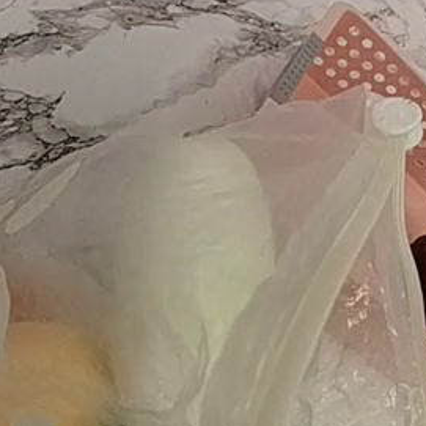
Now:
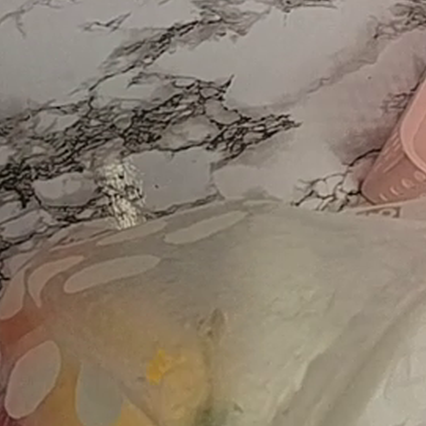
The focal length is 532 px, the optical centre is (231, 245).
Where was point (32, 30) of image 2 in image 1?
out of view
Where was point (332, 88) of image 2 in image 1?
[166, 111]
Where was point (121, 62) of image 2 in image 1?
out of view
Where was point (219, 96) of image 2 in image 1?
[47, 113]
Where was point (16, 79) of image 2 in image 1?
out of view
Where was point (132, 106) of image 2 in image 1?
out of view
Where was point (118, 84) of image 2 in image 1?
out of view
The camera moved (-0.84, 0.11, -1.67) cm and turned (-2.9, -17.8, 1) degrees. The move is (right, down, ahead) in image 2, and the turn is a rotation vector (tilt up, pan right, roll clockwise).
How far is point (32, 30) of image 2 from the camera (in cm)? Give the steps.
Match in image 1: out of view, so can't triangulate
Depth by eye: about 33.9 cm
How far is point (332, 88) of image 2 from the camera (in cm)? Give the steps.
Match in image 1: (166, 111)
Lens distortion: too large to triangulate
Depth by eye: about 37.9 cm
